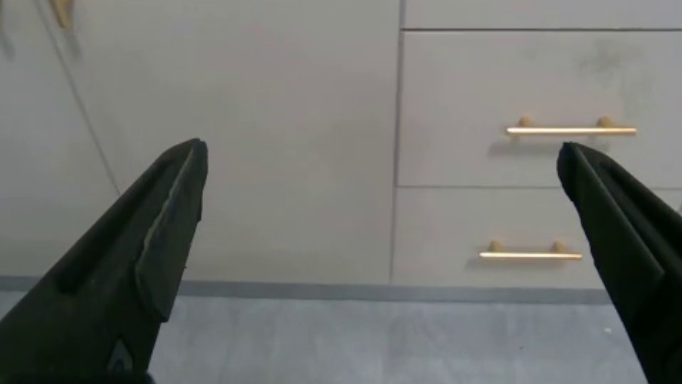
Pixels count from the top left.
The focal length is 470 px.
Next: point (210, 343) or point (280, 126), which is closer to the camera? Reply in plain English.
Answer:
Point (280, 126), I think.
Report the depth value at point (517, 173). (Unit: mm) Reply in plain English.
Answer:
That's 558 mm.
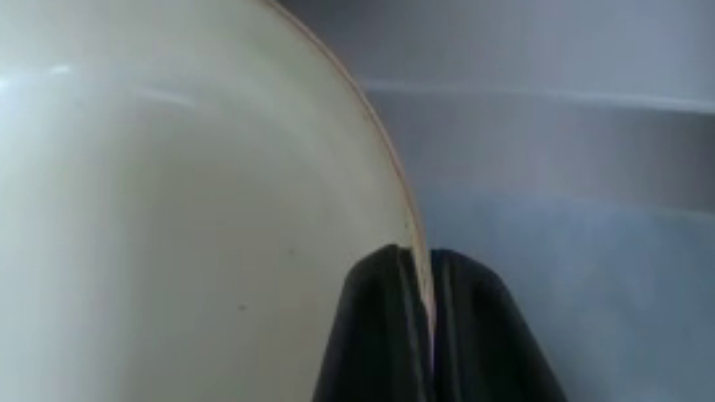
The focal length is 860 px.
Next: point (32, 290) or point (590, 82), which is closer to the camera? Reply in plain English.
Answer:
Point (32, 290), I think.
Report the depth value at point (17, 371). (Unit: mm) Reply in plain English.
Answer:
That's 178 mm.
